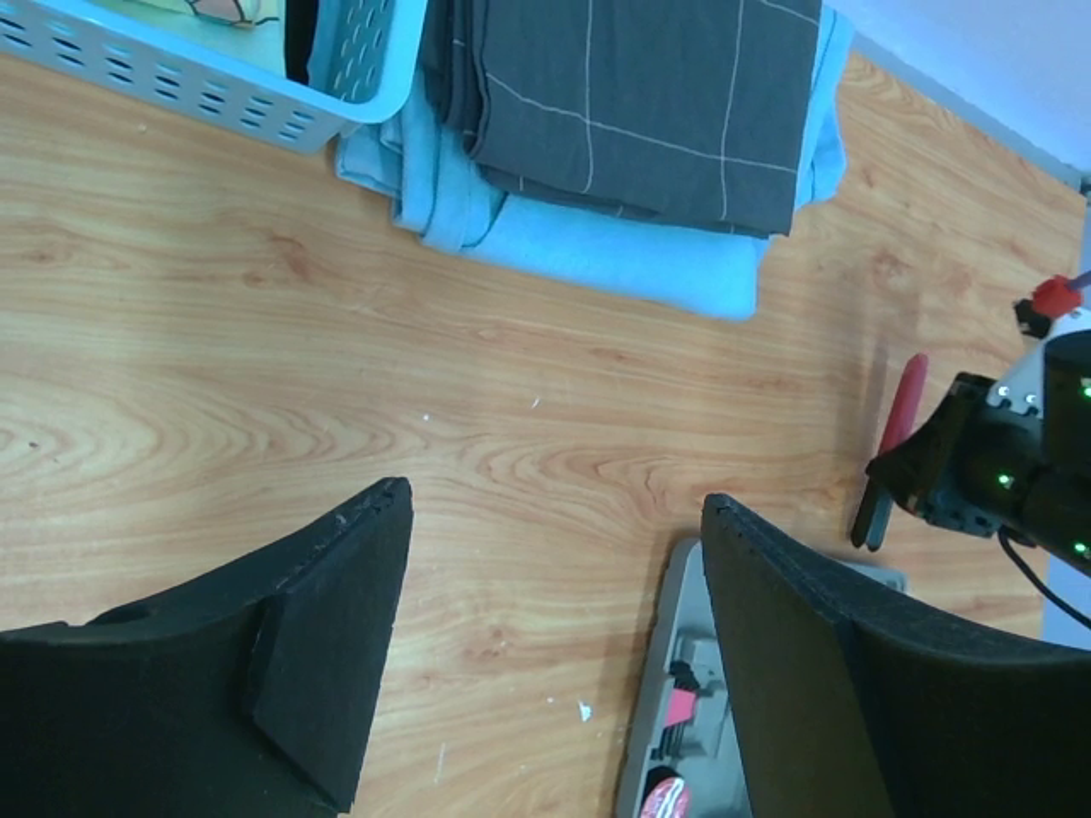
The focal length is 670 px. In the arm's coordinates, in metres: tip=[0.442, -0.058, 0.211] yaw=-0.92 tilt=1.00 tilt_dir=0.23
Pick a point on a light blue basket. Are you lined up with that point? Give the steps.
Light blue basket: pixel (77, 38)
Spot straight below the gripper: (338, 451)
Gap right in the image ≈ -0.101 m
Gap up in the image ≈ 0.138 m
Image right, in the arm's axes = (cos(yaw), sin(yaw)) = (cos(-0.92), sin(-0.92)) = (0.606, -0.796)
Image up, in the arm's axes = (-sin(yaw), cos(yaw)) = (0.796, 0.606)
Move = gap right * image right + gap up * image up = -0.101 * (0.606, -0.796) + 0.138 * (0.796, 0.606) = (0.049, 0.164) m
Goal = tip + move = (0.442, -0.058) + (0.049, 0.164) = (0.491, 0.106) m
Distance to move = sqrt(0.049^2 + 0.164^2) = 0.171 m
Lined up (within 0.02 m)? 0.171 >= 0.02, so no
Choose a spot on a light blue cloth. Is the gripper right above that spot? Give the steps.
Light blue cloth: pixel (406, 157)
Spot straight below the gripper: (338, 451)
Gap right in the image ≈ 0.016 m
Gap up in the image ≈ 0.132 m
Image right, in the arm's axes = (cos(yaw), sin(yaw)) = (cos(-0.92), sin(-0.92)) = (0.606, -0.796)
Image up, in the arm's axes = (-sin(yaw), cos(yaw)) = (0.796, 0.606)
Move = gap right * image right + gap up * image up = 0.016 * (0.606, -0.796) + 0.132 * (0.796, 0.606) = (0.115, 0.067) m
Goal = tip + move = (0.442, -0.058) + (0.115, 0.067) = (0.557, 0.009) m
Distance to move = sqrt(0.115^2 + 0.067^2) = 0.133 m
Lined up (within 0.02 m)? 0.133 >= 0.02, so no
